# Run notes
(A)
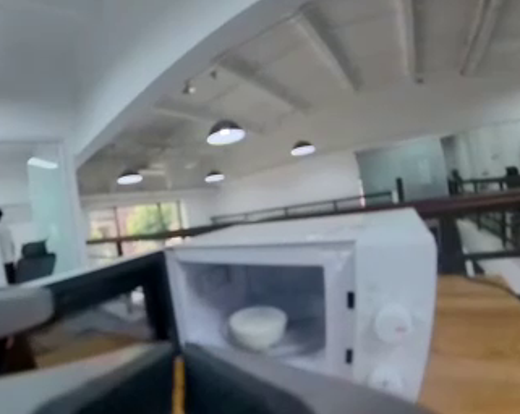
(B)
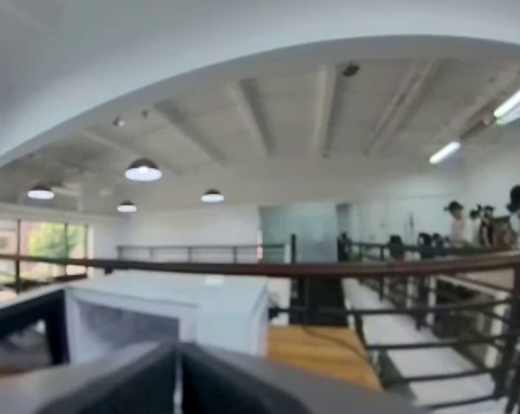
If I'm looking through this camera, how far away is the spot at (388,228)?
4.80 meters, roughly.
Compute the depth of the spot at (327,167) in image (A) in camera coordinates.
It's about 5.39 meters away.
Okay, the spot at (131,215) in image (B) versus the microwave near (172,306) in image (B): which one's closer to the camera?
The microwave near (172,306) in image (B), it seems.
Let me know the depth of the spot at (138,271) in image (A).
The spot at (138,271) in image (A) sits about 0.37 meters away.
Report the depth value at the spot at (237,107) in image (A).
4.89 meters, roughly.
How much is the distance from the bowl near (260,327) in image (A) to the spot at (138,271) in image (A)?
~0.23 meters
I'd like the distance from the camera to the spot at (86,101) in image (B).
Its depth is about 1.49 meters.
